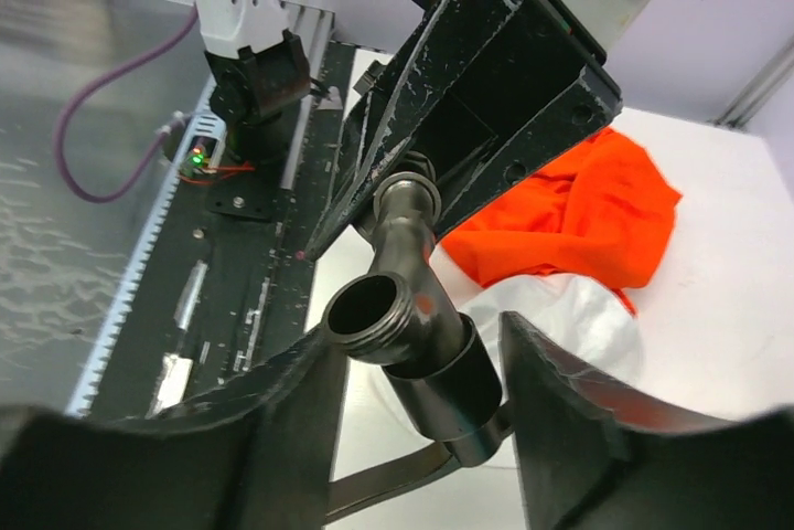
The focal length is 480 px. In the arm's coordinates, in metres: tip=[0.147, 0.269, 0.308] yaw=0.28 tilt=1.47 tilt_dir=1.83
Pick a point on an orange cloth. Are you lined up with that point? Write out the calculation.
Orange cloth: at (581, 221)
Spot straight below the gripper: (343, 481)
Offset right in the image ≈ 0.241 m
Offset up in the image ≈ 0.277 m
Image right, in the arm's axes = (cos(yaw), sin(yaw)) = (cos(0.28), sin(0.28)) = (0.961, 0.276)
Image up, in the arm's axes = (-sin(yaw), cos(yaw)) = (-0.276, 0.961)
Move = offset right × image right + offset up × image up = 0.241 × (0.961, 0.276) + 0.277 × (-0.276, 0.961) = (0.155, 0.333) m
Goal = tip + move = (0.147, 0.269) + (0.155, 0.333) = (0.302, 0.602) m
Length of the move = √(0.155² + 0.333²) = 0.367 m
Lined up (within 0.02 m)? 0.367 ≥ 0.02, so no
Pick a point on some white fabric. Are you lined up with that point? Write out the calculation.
White fabric: at (572, 308)
Spot straight below the gripper: (343, 481)
Offset right in the image ≈ 0.191 m
Offset up in the image ≈ 0.143 m
Image right, in the arm's axes = (cos(yaw), sin(yaw)) = (cos(0.28), sin(0.28)) = (0.961, 0.276)
Image up, in the arm's axes = (-sin(yaw), cos(yaw)) = (-0.276, 0.961)
Move = offset right × image right + offset up × image up = 0.191 × (0.961, 0.276) + 0.143 × (-0.276, 0.961) = (0.144, 0.190) m
Goal = tip + move = (0.147, 0.269) + (0.144, 0.190) = (0.291, 0.459) m
Length of the move = √(0.144² + 0.190²) = 0.238 m
Lined up (within 0.02 m)? 0.238 ≥ 0.02, so no
